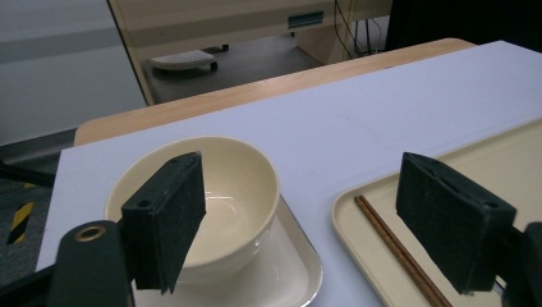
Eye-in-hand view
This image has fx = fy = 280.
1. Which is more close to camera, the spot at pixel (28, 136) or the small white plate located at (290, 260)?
The small white plate located at (290, 260).
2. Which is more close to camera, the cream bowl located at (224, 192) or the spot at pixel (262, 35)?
The cream bowl located at (224, 192).
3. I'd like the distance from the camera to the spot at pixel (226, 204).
25.4 cm.
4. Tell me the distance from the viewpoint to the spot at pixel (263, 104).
40.5 cm.
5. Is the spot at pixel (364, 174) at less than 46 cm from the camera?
Yes.
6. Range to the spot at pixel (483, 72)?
46.5 cm.
